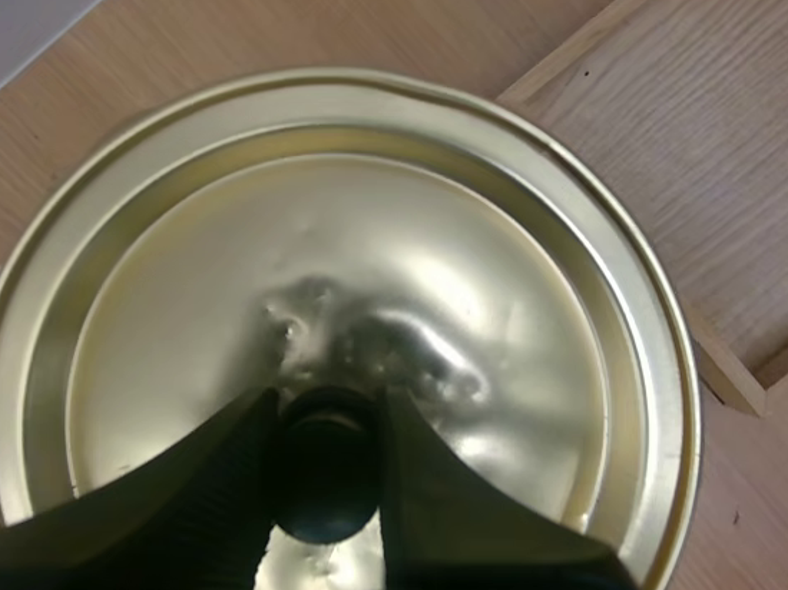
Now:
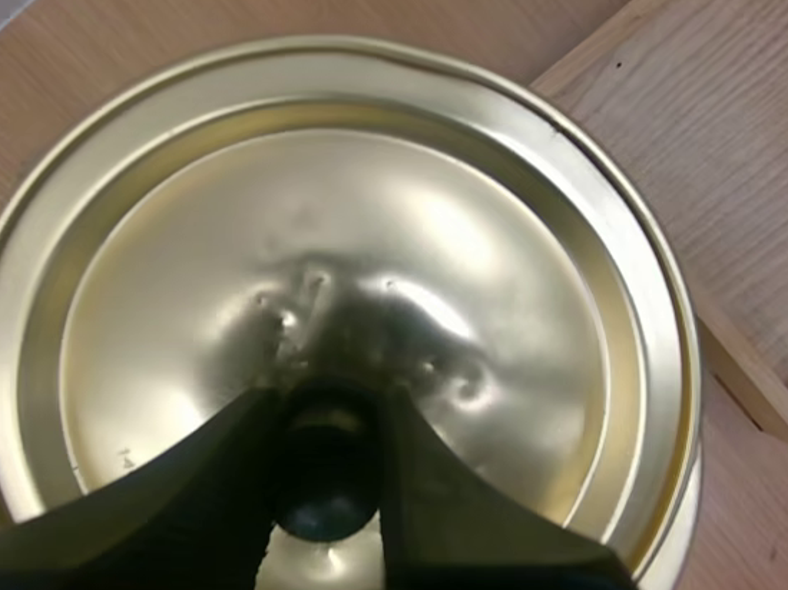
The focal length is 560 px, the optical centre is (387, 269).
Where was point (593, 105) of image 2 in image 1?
[564, 108]
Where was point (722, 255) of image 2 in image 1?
[682, 242]
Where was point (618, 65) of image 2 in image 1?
[585, 73]
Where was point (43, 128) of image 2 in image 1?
[81, 132]
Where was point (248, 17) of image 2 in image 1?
[260, 35]
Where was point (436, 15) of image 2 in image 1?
[425, 31]
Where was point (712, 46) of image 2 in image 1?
[670, 56]
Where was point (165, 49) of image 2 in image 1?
[188, 63]
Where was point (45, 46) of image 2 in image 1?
[84, 61]
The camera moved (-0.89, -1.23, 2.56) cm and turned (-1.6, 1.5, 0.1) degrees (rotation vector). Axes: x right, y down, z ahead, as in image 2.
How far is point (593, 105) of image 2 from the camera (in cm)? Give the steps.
Same point in image 1: (564, 108)
Lens distortion: small
With the camera's turn undone = (564, 108) rotated by (1.6, -1.5, -0.1) degrees = (549, 92)
Shift in x = 549 - 593 = -44 px
Pixels from centre = 549 - 387 = 162 px
Depth = (focal length × move right - pixels from centre × move ahead) / shift = (560 × (-0.89) - 162 × 2.56) / (-44) = (-498.4 - 414.72) / (-44) = -913.12 / (-44) = 20.8 cm
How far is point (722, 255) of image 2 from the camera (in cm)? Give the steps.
Same point in image 1: (682, 242)
Lens distortion: small
With the camera's turn undone = (682, 242) rotated by (1.6, -1.5, -0.1) degrees = (664, 226)
Shift in x = 664 - 722 = -58 px
Pixels from centre = 664 - 387 = 277 px
Depth = (focal length × move right - pixels from centre × move ahead) / shift = (560 × (-0.89) - 277 × 2.56) / (-58) = (-498.4 - 709.12) / (-58) = -1207.52 / (-58) = 20.8 cm
